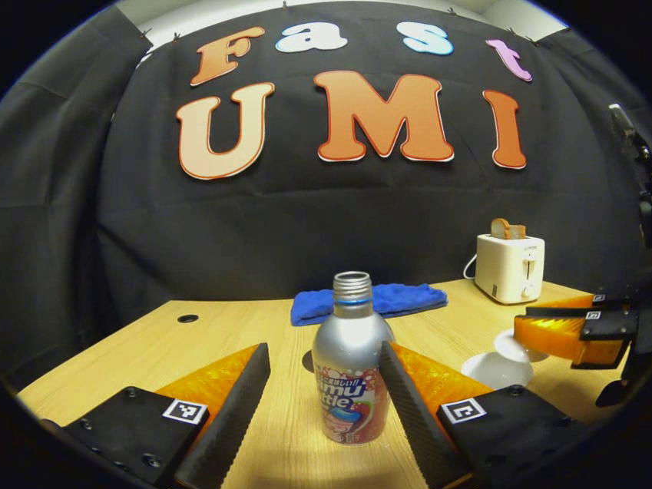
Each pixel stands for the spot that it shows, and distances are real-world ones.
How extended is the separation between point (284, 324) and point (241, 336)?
0.329 ft

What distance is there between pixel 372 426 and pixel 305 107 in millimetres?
719

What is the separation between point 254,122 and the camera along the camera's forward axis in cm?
56.1

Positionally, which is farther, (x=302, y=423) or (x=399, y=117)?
(x=399, y=117)

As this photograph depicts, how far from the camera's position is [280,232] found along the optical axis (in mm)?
613

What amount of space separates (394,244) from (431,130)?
1.226 feet

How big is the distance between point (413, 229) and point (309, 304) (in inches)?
13.67

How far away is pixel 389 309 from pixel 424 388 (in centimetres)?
42.4

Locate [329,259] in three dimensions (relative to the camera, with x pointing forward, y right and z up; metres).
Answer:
(0.633, 0.008, -0.045)

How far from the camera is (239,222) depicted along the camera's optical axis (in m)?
0.604

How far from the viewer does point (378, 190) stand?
1.961 feet

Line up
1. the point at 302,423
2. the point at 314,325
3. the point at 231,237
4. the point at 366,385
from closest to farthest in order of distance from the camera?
the point at 366,385
the point at 302,423
the point at 314,325
the point at 231,237

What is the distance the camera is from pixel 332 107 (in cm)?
54.8

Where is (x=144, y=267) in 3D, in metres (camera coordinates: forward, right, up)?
(0.617, -0.568, -0.083)

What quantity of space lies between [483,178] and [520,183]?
0.165 meters

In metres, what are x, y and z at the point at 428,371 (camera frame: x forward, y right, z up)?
(0.104, 0.054, -0.075)

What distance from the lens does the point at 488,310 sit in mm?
436

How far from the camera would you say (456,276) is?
66.8cm

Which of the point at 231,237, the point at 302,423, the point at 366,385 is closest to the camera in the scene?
the point at 366,385

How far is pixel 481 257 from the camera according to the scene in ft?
1.934

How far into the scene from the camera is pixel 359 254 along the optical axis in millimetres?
634

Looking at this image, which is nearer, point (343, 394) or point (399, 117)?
point (343, 394)

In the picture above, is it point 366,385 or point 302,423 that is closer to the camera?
point 366,385
